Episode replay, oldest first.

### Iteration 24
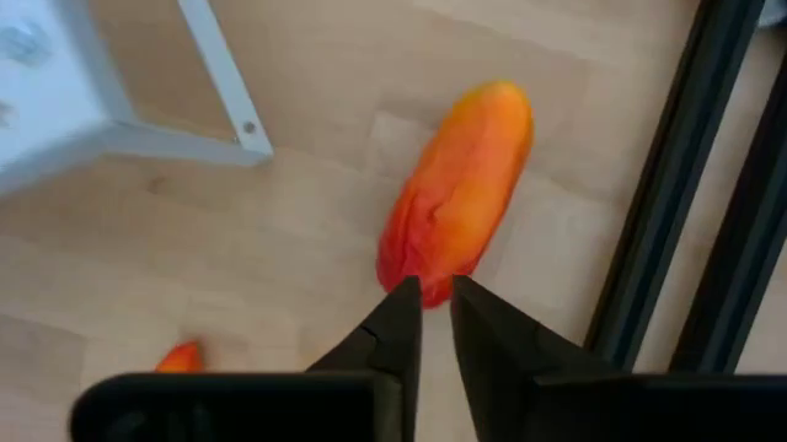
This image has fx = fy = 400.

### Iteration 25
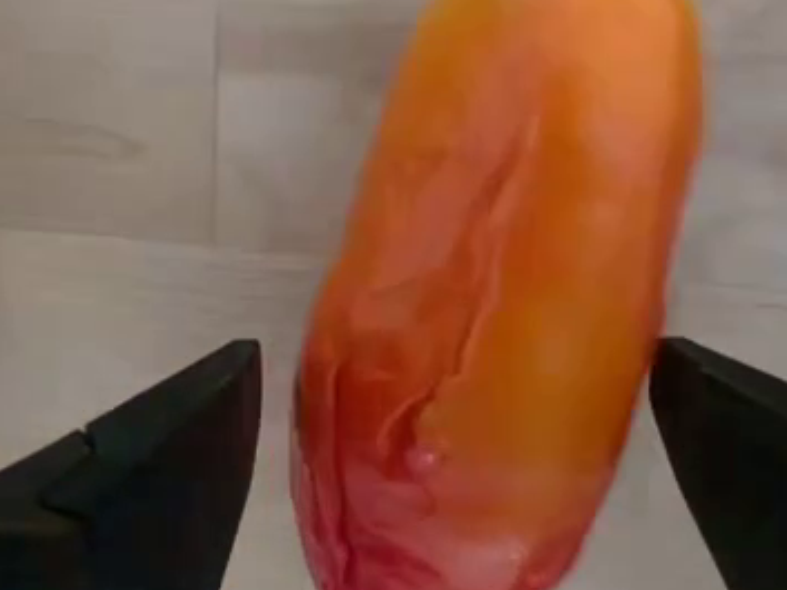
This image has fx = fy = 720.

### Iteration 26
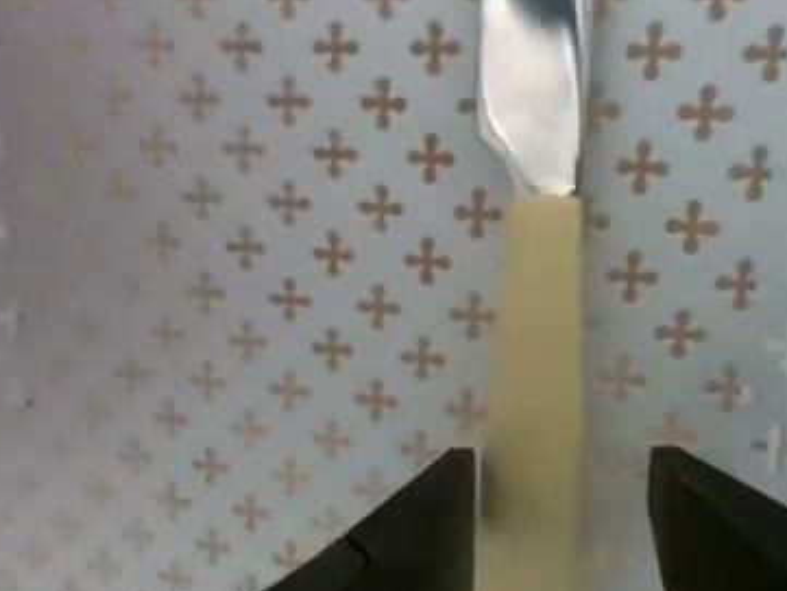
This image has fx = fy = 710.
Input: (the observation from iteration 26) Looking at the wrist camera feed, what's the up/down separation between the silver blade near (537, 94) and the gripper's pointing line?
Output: 2.2 inches up
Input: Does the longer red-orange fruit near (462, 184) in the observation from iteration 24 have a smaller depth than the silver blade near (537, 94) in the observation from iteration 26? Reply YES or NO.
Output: NO
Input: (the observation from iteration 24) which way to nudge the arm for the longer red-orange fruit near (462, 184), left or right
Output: Right
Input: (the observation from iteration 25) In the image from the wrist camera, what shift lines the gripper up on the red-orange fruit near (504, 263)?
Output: 0.2 inches to the right and 0.8 inches up
